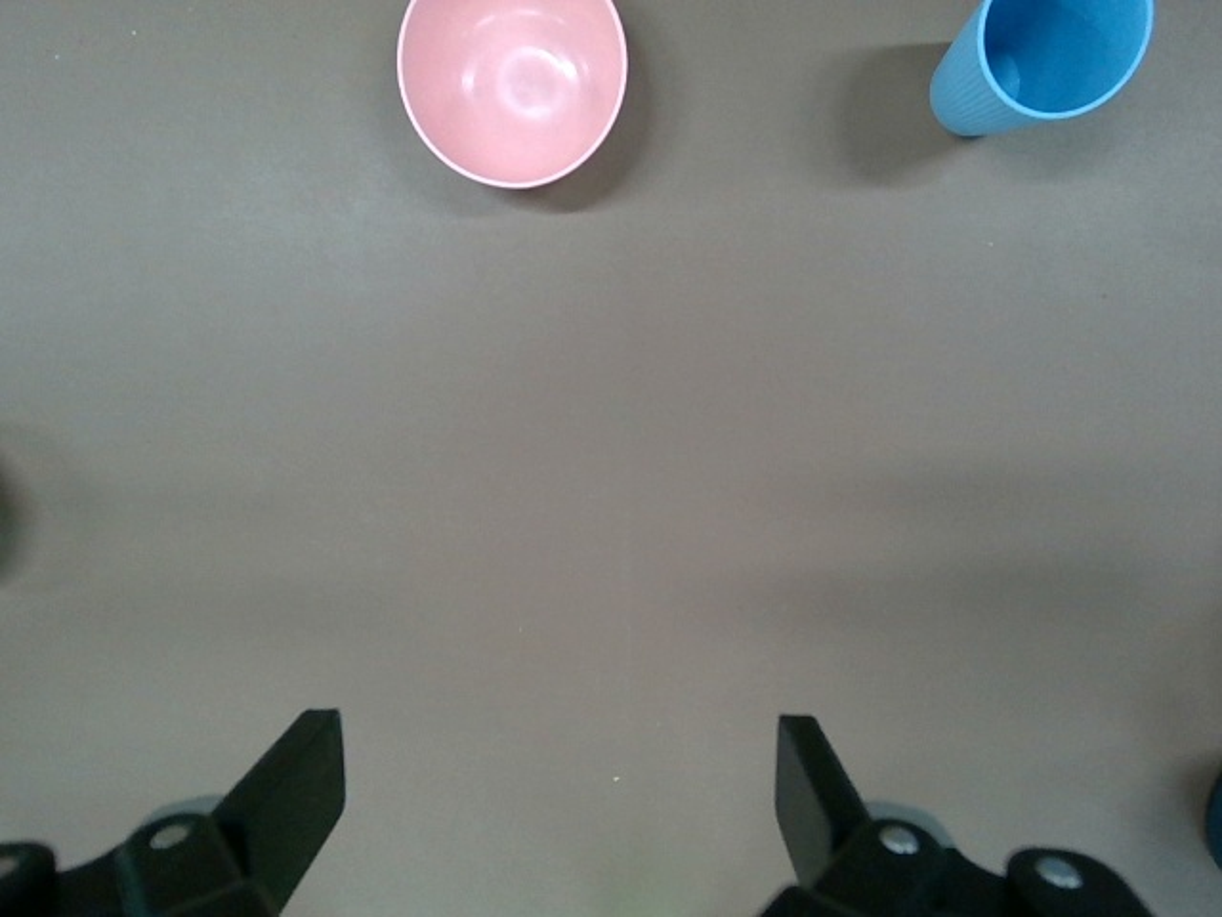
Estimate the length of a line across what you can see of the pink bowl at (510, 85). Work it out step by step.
Physical size ≈ 13.2 cm
Edge pixels: (401, 94), (623, 94)
Size in pixels = 623 - 401 = 222 px
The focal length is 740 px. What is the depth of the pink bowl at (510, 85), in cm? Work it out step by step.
Depth = focal length × physical size / size in pixels = 740 × 13.2 / 222 = 44.0 cm
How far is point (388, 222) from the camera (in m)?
0.501
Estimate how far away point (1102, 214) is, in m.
0.475
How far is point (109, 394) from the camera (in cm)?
54.0
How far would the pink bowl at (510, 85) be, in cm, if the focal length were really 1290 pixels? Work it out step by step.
Depth = focal length × physical size / size in pixels = 1290 × 13.2 / 222 = 76.7 cm
